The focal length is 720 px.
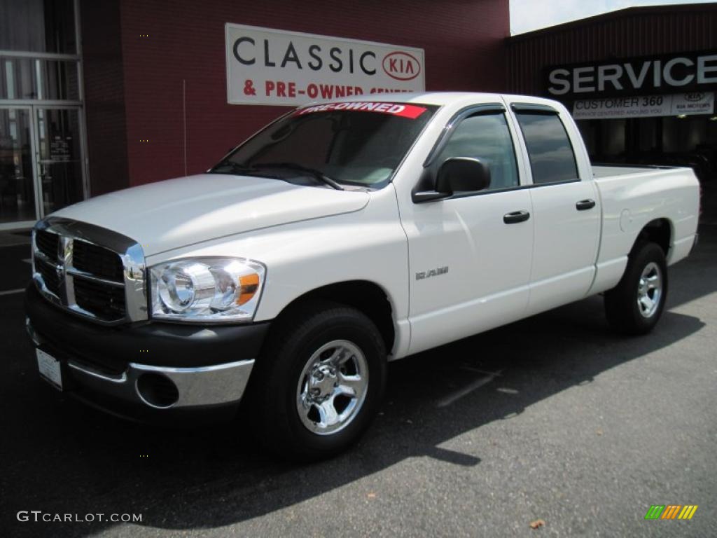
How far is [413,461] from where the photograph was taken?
12.0 ft

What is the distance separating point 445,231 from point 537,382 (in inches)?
58.5

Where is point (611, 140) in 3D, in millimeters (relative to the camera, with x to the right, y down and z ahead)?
(8545, -4337, 24141)

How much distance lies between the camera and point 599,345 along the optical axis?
5.80 m

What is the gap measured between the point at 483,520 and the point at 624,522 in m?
0.62

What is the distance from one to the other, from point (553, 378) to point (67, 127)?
11462mm

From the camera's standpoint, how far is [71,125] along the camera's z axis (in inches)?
532

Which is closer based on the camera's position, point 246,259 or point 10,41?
point 246,259

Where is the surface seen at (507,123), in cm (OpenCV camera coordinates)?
(99, -97, 476)

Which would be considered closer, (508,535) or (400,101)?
(508,535)

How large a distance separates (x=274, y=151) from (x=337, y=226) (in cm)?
131

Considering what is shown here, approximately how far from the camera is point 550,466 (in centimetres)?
363

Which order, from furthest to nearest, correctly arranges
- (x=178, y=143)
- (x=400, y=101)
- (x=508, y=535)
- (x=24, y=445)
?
(x=178, y=143)
(x=400, y=101)
(x=24, y=445)
(x=508, y=535)

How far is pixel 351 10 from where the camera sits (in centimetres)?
1468

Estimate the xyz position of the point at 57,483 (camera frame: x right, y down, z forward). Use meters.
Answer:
(-1.43, 1.02, 3.39)

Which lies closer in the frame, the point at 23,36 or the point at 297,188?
the point at 297,188

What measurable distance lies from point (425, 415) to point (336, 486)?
40.8 inches

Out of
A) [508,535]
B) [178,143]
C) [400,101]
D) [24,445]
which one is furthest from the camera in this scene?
[178,143]

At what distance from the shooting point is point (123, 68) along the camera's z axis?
11.7 meters

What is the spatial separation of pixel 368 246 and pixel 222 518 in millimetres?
1470

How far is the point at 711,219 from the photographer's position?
49.3 feet

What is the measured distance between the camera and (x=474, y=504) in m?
3.25

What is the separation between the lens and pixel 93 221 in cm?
353
